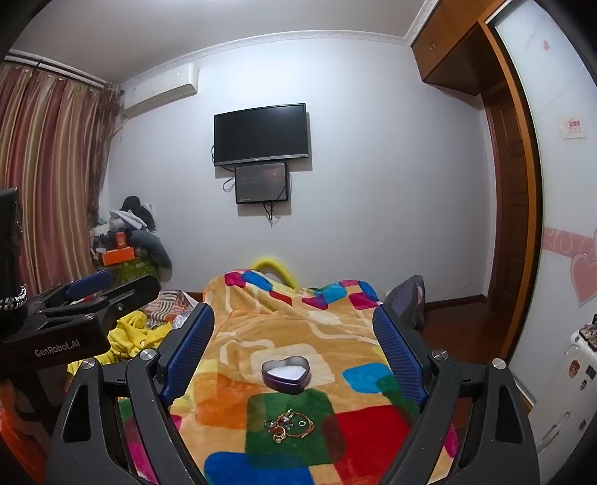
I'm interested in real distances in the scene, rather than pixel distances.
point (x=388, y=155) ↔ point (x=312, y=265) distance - 105.9 centimetres
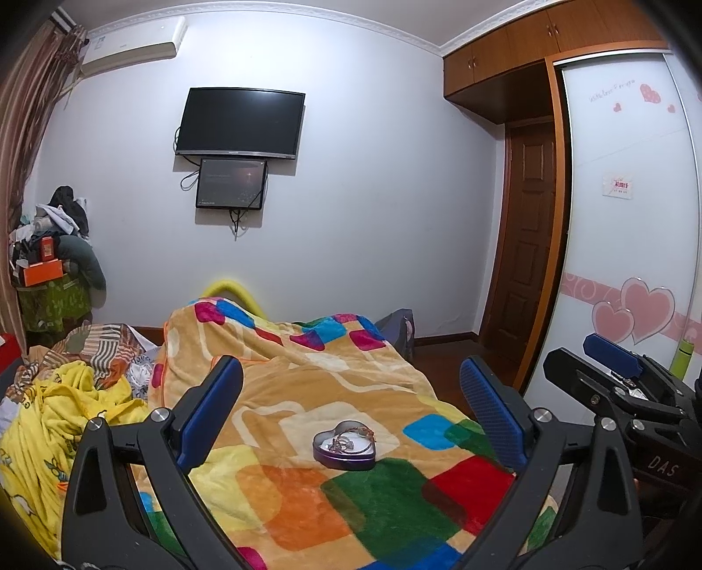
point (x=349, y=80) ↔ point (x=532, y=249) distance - 181.4 centimetres
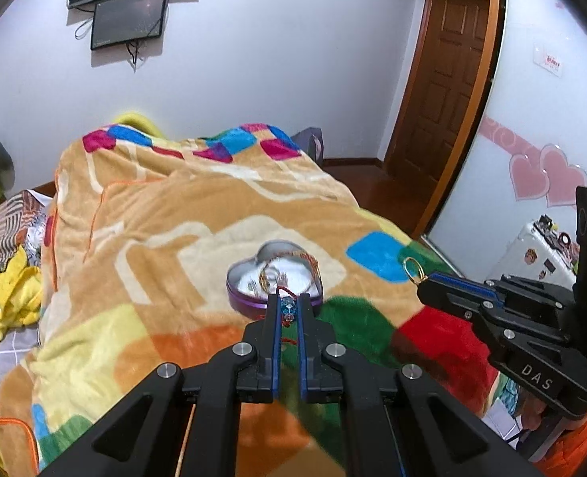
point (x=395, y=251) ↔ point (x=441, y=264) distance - 9.9 centimetres
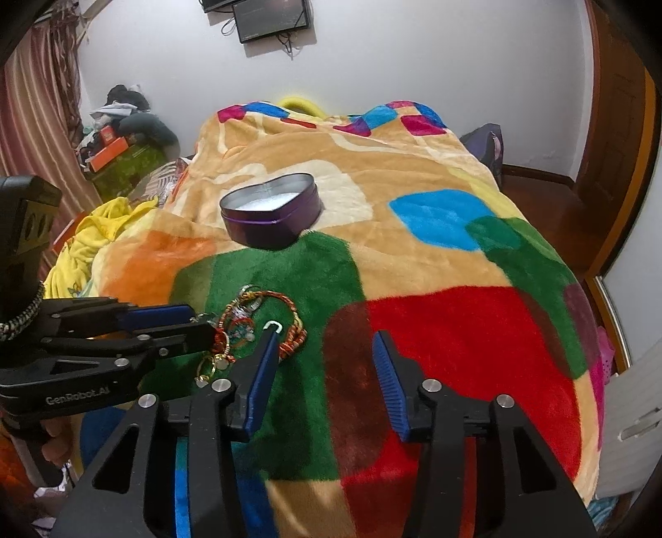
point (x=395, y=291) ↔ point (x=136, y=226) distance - 30.1 centimetres
